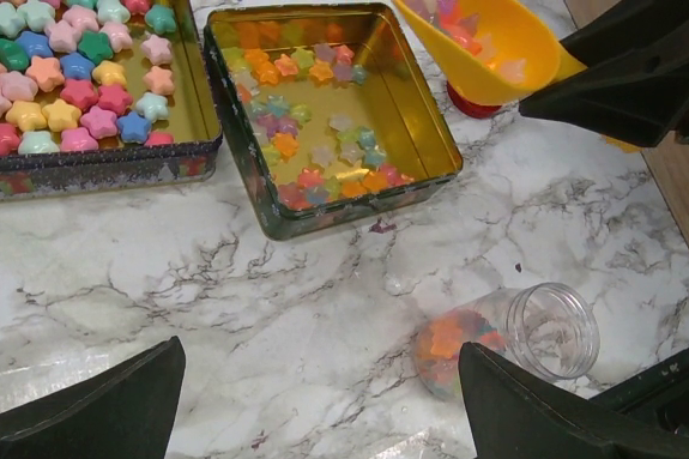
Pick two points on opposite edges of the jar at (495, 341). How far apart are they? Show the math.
Real span ~ 13.3 cm
Opposite edges: (414, 356), (596, 323)
Span in the image = sqrt((596 - 414)**2 + (356 - 323)**2) = 185 px
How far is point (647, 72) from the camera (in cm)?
23.0
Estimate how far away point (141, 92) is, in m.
0.36
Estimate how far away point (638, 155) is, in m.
0.57
